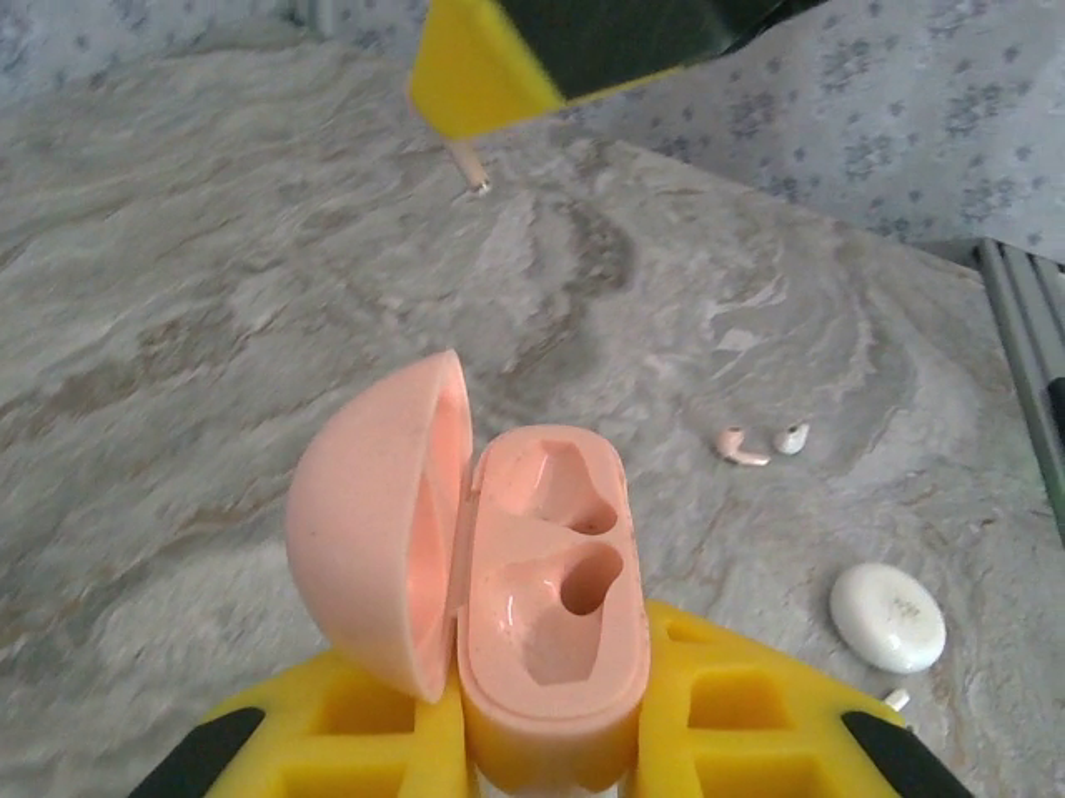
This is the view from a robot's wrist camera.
The pink case at pixel [408, 544] lies at a distance from the pale curved earbud at pixel [729, 439] of about three hundred seventeen millimetres.
The camera depth at the pale curved earbud at pixel [729, 439] is three hundred forty-nine millimetres.
Relative to the camera, the pink case sits at a depth of fifty-six millimetres.
